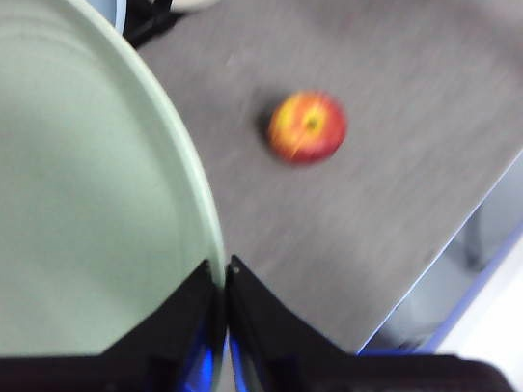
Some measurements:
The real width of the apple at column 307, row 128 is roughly 7 cm.
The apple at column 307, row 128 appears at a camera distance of 40 cm.
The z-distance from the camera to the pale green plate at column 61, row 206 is 17 cm.
